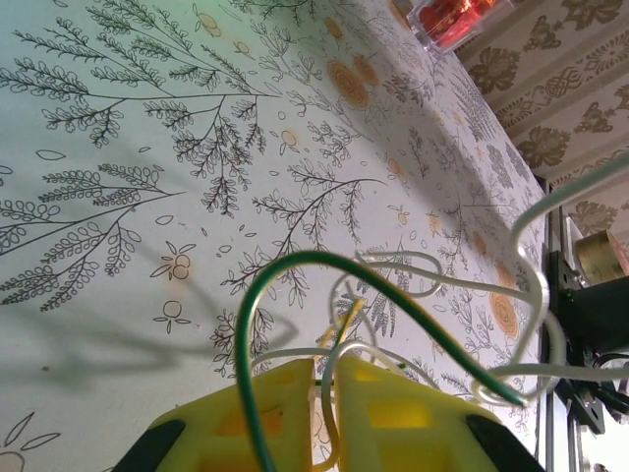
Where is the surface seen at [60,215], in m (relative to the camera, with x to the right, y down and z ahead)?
(-0.073, -0.006, 0.107)

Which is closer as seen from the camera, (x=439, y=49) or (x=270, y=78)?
(x=270, y=78)

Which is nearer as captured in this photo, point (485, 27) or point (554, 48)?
point (485, 27)

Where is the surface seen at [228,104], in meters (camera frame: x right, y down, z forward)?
(-0.041, -0.060, 0.173)

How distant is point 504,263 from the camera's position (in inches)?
12.92

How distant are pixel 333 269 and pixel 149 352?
9.0cm

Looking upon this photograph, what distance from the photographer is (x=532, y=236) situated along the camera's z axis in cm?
42.3

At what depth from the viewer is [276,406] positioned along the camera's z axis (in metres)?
0.07

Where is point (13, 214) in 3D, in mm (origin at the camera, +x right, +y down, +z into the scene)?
(-80, -6, 100)

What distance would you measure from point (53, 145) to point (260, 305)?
0.08m

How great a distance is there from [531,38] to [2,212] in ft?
2.10

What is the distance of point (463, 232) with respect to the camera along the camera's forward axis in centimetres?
29.6

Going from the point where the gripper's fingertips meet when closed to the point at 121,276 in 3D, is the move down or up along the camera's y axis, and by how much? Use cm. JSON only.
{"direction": "up", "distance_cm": 2.3}

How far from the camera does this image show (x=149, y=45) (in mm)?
156

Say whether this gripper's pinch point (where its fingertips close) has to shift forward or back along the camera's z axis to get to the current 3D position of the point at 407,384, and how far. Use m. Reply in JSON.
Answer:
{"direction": "back", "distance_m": 0.018}

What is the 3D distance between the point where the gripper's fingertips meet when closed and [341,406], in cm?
2.3

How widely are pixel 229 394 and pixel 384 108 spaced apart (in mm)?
260

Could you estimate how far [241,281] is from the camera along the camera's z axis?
0.14 metres

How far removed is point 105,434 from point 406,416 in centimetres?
7.4

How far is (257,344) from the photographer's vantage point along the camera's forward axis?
0.13m

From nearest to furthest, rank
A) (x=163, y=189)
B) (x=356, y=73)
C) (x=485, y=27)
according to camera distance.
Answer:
(x=163, y=189) < (x=356, y=73) < (x=485, y=27)

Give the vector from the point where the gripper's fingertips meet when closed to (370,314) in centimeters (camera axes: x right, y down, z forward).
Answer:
(2.3, 0.2, 8.8)

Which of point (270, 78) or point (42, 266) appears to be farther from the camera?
point (270, 78)

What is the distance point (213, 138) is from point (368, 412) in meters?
0.13

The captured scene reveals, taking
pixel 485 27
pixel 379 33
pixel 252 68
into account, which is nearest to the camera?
pixel 252 68

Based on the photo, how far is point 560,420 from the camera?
28.0 cm

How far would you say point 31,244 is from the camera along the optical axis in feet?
0.33
